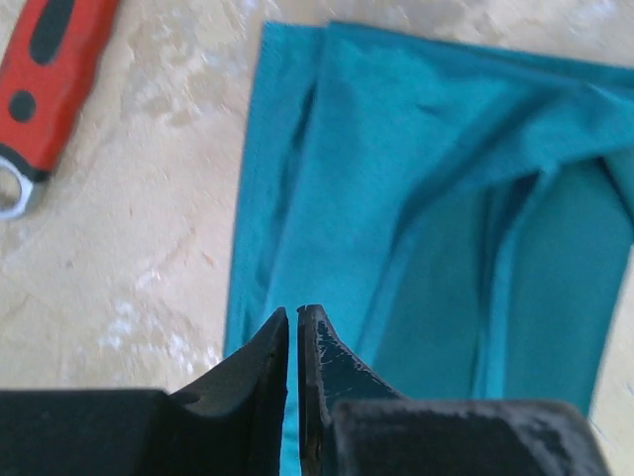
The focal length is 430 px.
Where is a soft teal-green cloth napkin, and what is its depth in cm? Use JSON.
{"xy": [451, 161], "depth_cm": 19.6}
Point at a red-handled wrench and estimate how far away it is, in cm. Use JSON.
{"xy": [63, 27], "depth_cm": 18.1}
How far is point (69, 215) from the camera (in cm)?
21.1
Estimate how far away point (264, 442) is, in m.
0.078
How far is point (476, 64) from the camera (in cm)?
18.3
